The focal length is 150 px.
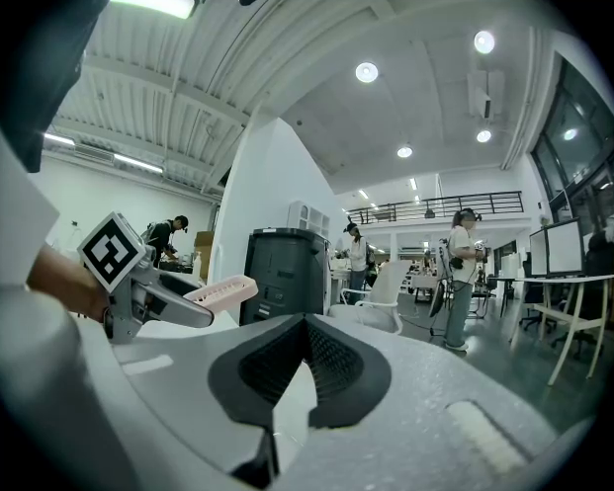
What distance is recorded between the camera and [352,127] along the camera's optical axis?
4108mm

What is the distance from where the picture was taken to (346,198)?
7.43 m

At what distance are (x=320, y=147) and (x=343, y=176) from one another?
1.76 m

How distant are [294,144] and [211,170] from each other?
1787 mm

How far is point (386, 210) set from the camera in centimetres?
558.1

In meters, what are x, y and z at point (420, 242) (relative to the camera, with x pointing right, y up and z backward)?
(4.258, 0.106, -4.842)

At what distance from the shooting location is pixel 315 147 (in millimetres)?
5189

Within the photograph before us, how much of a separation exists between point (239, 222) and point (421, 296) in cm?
470.9

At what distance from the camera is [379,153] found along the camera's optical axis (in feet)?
15.99

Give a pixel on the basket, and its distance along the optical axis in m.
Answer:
(222, 287), 0.241 m

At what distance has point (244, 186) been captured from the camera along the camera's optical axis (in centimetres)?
111.2

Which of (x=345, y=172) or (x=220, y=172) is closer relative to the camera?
(x=220, y=172)

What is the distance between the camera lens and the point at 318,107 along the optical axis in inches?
140.58

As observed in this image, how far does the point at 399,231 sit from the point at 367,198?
272.1 centimetres

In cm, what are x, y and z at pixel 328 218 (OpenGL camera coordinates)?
(46.3, 56.8, -313.5)

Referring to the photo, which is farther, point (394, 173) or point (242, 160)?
point (394, 173)

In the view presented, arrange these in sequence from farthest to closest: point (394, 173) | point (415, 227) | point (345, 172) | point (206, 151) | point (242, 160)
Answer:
point (345, 172)
point (394, 173)
point (415, 227)
point (206, 151)
point (242, 160)

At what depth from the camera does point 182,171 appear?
278.3cm
